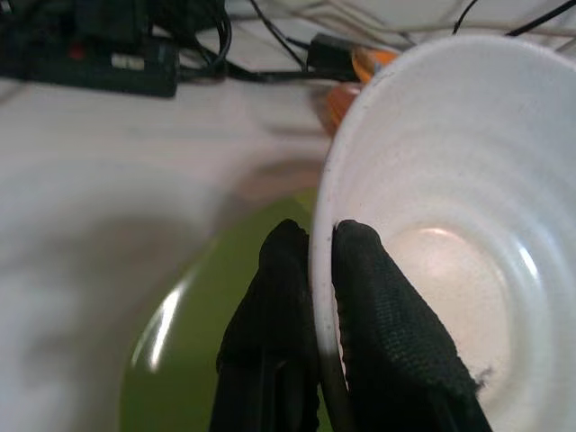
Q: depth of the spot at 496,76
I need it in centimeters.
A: About 12.7 centimeters from the camera.
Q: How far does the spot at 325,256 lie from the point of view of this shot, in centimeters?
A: Roughly 7.3 centimeters.
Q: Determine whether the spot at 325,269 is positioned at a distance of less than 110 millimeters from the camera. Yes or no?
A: Yes
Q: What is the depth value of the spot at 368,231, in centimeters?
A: Its depth is about 8.1 centimeters.
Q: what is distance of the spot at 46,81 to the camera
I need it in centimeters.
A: About 29.8 centimeters from the camera.
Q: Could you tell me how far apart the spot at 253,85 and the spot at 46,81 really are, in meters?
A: My estimate is 0.183 meters.
